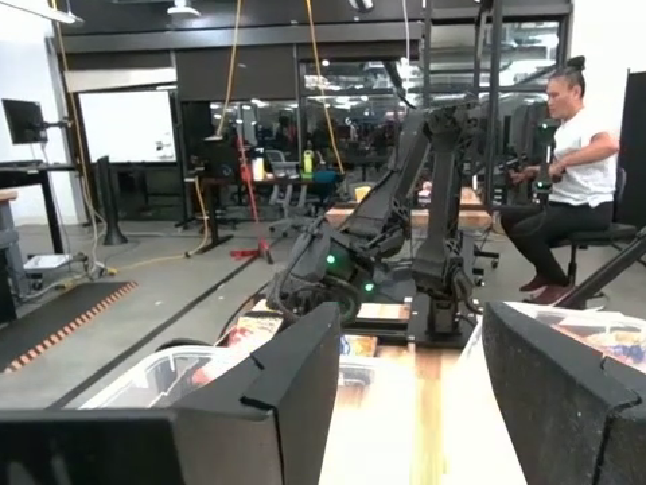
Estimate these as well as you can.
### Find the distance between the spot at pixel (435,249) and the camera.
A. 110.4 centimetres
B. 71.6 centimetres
B

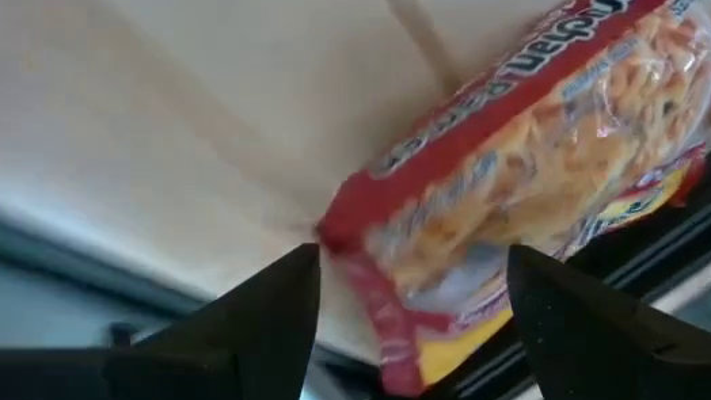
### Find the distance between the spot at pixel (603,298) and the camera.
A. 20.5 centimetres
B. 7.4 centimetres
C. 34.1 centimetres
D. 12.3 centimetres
B

